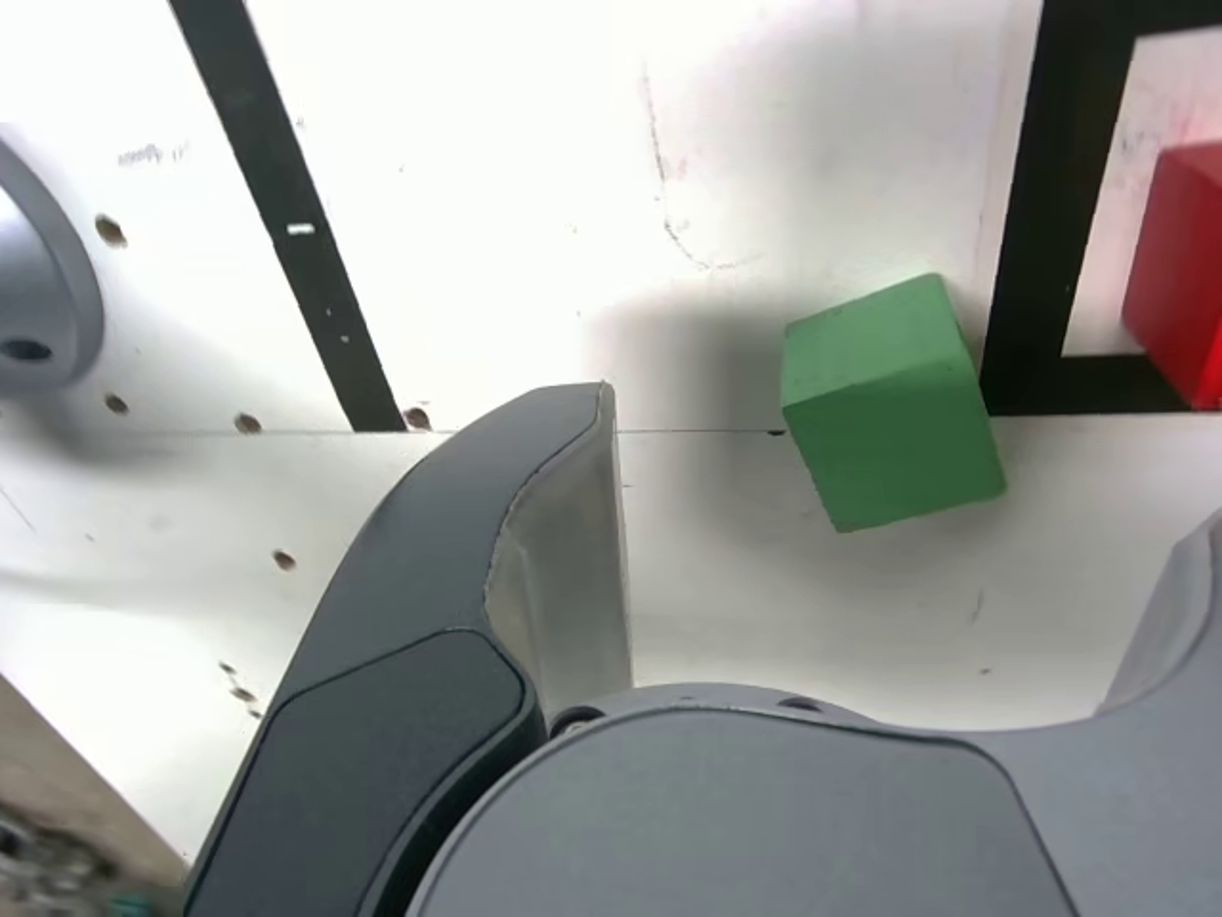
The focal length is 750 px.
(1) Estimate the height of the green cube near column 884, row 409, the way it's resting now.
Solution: It stands 4.2 cm high.
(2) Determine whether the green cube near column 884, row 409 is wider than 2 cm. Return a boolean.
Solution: True
